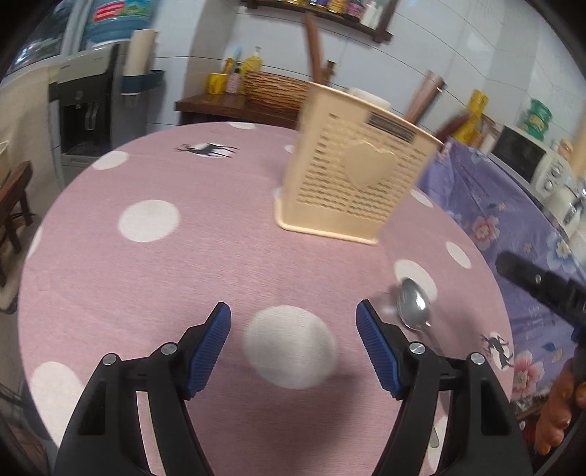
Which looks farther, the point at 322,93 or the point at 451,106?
the point at 451,106

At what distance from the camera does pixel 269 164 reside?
14.13 inches

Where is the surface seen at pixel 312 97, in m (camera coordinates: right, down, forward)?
(0.016, -0.126, 0.161)

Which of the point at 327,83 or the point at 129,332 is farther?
the point at 327,83

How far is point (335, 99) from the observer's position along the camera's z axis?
15.0 cm

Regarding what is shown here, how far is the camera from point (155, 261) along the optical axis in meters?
0.17

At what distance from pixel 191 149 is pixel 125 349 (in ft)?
1.10

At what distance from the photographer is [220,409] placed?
10.7cm

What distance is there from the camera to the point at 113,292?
0.439 ft

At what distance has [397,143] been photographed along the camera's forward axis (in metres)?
0.18

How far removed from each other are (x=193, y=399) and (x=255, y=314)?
0.08m

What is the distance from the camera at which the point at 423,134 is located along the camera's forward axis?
0.17m

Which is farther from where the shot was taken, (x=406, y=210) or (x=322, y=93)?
(x=406, y=210)

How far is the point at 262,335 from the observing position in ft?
0.51

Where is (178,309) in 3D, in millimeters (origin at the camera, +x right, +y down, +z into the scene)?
(-85, 48, 147)

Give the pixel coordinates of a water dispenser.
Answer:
[84,106]

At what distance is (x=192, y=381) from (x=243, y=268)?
0.440 feet

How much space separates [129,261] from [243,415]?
0.15 meters
